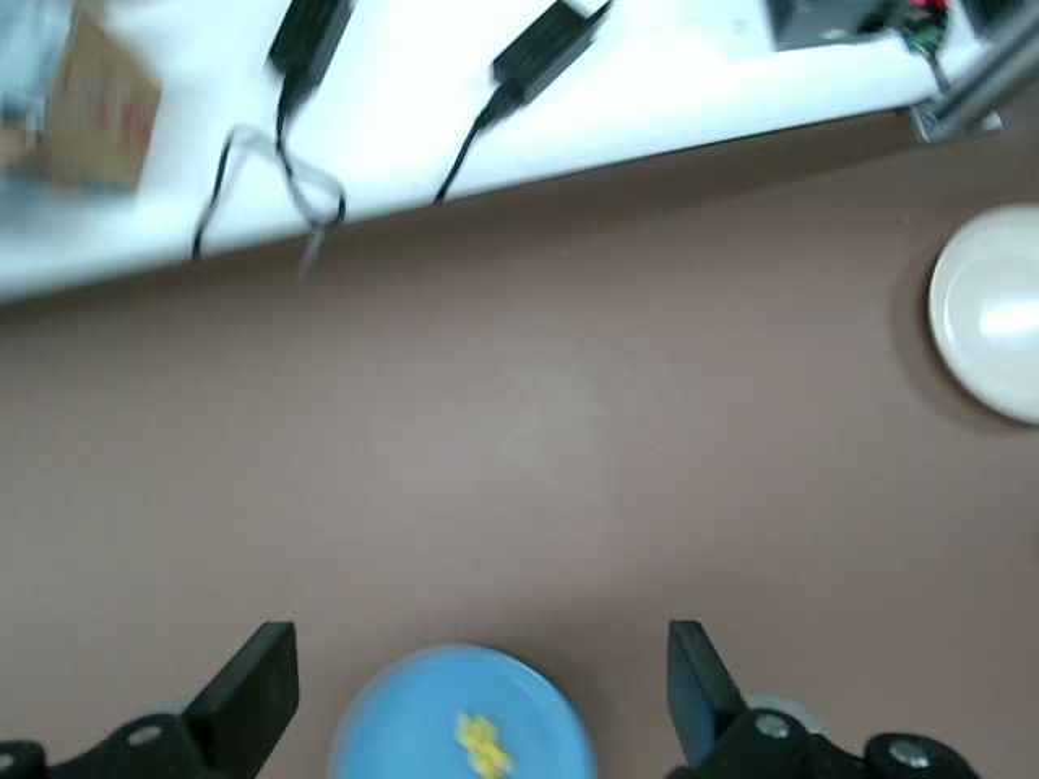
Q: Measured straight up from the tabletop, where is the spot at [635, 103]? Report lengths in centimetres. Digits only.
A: 6.9
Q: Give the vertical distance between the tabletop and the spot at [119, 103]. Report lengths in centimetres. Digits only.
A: 8.9
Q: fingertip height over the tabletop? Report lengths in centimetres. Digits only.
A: 38.0
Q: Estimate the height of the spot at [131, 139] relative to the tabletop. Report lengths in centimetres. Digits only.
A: 6.5
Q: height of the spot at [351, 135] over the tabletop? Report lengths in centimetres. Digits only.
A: 5.1
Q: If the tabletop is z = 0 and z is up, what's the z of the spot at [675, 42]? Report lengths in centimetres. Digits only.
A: 7.3
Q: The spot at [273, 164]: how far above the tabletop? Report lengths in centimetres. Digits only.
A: 4.1
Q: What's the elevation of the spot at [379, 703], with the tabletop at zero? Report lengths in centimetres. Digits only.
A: 1.9
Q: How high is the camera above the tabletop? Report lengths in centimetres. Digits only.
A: 55.2
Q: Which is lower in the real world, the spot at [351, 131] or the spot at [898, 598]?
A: spot at [898, 598]
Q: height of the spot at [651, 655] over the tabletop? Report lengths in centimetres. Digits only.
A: 0.0
